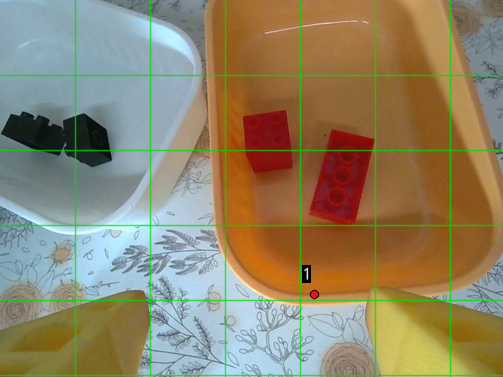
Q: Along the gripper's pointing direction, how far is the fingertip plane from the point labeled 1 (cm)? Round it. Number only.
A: 6
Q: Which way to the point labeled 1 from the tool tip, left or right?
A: right
